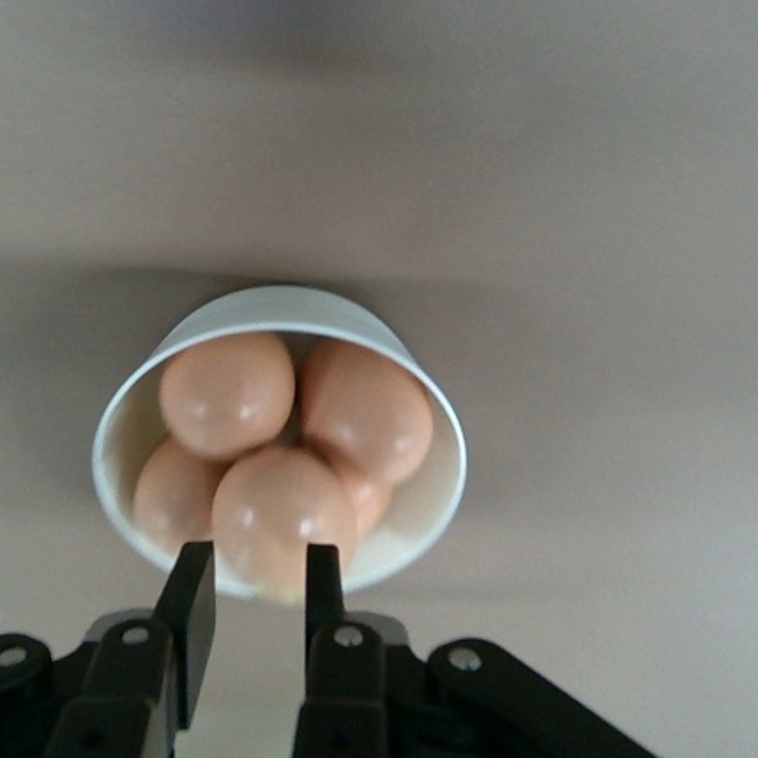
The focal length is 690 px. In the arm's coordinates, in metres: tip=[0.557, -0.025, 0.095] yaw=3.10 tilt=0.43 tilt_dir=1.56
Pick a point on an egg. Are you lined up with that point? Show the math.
Egg: pixel (227, 391)
Spot straight below the gripper: (266, 482)
Error right in the image ≈ -0.010 m
Error up in the image ≈ 0.023 m
Image right, in the arm's axes = (cos(yaw), sin(yaw)) = (cos(3.10), sin(3.10)) = (-0.999, 0.042)
Image up, in the arm's axes = (-sin(yaw), cos(yaw)) = (-0.042, -0.999)
Move = error right × image right + error up × image up = -0.010 × (-0.999, 0.042) + 0.023 × (-0.042, -0.999) = (0.009, -0.023) m
Target = tip + move = (0.557, -0.025) + (0.009, -0.023) = (0.566, -0.048) m
Distance to move = √(0.009² + (-0.023)²) = 0.025 m
Lined up (within 0.02 m)? 0.025 ≥ 0.02, so no
